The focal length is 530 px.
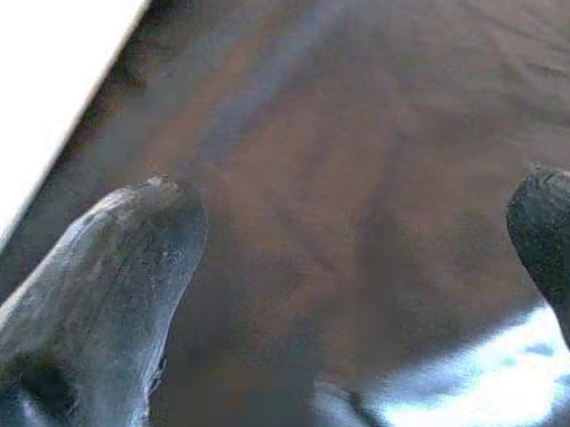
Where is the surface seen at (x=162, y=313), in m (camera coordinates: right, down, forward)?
(-0.019, 0.015, 0.084)

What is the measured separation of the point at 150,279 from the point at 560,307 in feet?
0.214

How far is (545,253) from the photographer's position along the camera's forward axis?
0.086m

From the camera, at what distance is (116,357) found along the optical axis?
70mm

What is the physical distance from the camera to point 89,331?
0.063 meters

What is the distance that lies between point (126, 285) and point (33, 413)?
17mm

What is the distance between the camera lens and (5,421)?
57 millimetres

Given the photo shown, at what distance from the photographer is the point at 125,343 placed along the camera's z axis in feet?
0.234

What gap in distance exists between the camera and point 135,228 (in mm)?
76

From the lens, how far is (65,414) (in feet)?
0.208

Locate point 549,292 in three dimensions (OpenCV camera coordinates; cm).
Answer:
(4.5, 1.4, 8.8)

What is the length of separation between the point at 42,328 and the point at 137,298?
0.014 meters

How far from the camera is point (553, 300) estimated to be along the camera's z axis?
0.087 metres

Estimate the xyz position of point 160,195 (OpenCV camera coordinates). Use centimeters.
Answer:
(-2.0, -0.3, 8.9)

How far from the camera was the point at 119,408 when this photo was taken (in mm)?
72

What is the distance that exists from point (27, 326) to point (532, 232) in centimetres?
7.8
